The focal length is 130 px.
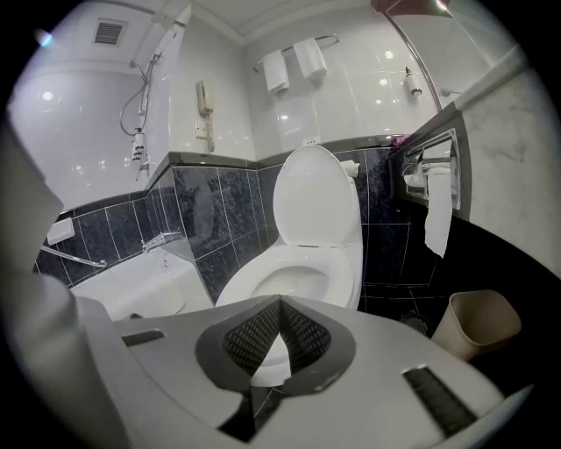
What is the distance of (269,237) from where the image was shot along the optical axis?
1.010 metres

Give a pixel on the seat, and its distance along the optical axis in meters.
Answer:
[343, 263], 0.382 meters

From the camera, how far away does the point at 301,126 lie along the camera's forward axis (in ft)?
2.160

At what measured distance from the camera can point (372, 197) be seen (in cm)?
61.1

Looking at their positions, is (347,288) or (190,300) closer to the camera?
(347,288)

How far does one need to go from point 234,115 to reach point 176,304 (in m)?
1.071

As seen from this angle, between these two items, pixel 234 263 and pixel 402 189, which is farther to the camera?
pixel 234 263

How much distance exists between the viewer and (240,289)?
352 mm

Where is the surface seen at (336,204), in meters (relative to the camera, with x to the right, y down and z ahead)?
(0.214, -0.095, 0.495)

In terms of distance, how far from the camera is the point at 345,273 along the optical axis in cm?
33.7

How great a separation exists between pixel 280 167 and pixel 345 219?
0.544m

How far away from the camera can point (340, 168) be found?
1.536 ft

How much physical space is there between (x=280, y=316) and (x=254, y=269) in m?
0.367

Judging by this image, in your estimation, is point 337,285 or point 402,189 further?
point 402,189

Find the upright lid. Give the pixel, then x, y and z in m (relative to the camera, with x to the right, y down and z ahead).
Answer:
[316,196], at (0.147, -0.133, 0.534)

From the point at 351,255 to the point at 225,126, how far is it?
904mm

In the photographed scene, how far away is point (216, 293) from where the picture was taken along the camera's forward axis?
599 millimetres

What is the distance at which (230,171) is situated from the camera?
0.675m

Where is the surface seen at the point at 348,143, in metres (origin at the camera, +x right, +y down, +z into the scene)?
(0.350, -0.448, 0.582)
